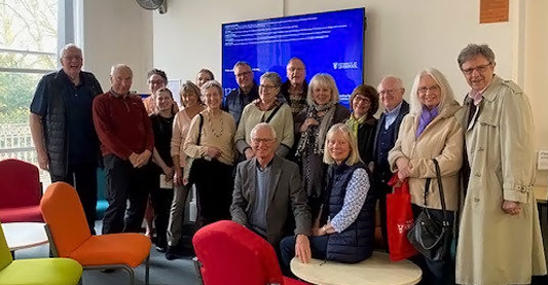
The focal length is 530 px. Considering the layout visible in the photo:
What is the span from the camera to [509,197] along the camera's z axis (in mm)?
2731

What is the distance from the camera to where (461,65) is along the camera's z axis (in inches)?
114

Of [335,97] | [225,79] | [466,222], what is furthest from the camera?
[225,79]

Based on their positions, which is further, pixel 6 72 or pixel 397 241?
pixel 6 72

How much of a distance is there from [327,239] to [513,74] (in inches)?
80.7

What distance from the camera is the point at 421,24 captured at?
172 inches

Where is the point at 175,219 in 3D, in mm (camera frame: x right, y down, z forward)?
(-833, 650, 4448)

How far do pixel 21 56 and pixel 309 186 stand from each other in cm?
394

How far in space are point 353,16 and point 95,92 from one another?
7.47ft

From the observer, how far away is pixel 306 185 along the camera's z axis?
11.7ft

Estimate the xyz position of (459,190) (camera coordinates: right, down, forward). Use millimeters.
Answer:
(1014, 265, 2986)

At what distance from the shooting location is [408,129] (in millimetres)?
3070

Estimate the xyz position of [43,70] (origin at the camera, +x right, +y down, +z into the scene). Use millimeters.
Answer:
(-2646, -827, 5962)

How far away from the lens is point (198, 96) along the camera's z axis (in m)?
4.49

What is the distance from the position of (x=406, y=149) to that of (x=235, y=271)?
1397 millimetres

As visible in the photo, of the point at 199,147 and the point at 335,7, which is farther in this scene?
the point at 335,7

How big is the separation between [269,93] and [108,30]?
353cm

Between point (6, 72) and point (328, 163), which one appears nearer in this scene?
point (328, 163)

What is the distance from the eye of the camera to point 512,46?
3985 millimetres

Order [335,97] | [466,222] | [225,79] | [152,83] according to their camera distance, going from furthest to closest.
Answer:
[225,79] → [152,83] → [335,97] → [466,222]

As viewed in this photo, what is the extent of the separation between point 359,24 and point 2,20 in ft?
12.3

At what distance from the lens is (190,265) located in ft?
14.1

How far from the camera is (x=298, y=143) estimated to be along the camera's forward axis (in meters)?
3.78
